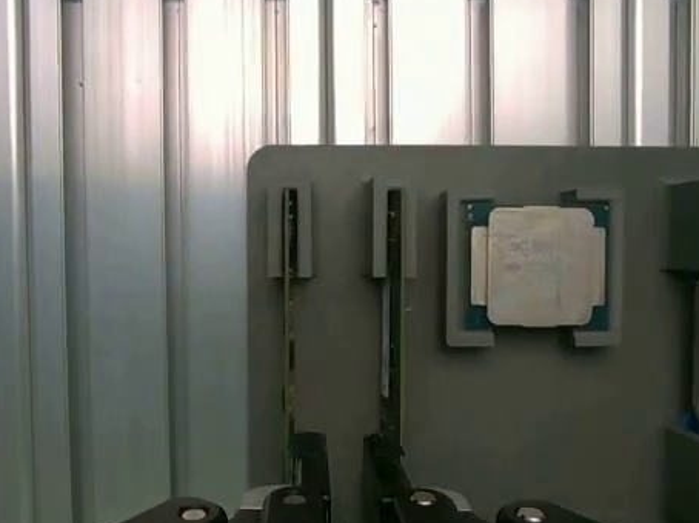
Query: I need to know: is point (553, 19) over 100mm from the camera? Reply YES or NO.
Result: YES
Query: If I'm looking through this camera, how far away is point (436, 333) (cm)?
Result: Roughly 23cm
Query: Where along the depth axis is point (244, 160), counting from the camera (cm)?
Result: Roughly 23cm
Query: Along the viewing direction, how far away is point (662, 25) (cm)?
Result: Roughly 25cm
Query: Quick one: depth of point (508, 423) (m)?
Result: Roughly 0.24m
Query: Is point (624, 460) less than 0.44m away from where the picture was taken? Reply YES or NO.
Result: YES
